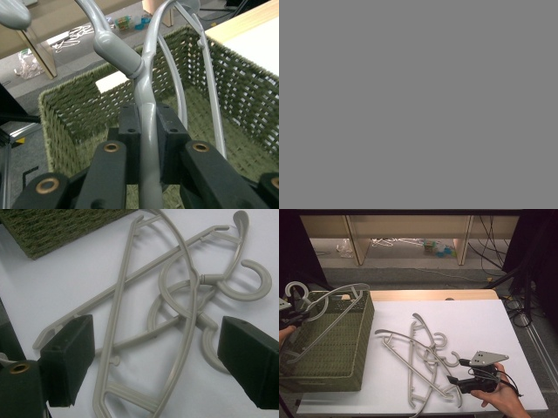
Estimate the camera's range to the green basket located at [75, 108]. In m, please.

0.305 m.

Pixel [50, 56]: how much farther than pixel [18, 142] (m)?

0.679 m.

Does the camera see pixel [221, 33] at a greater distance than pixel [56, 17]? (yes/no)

No.

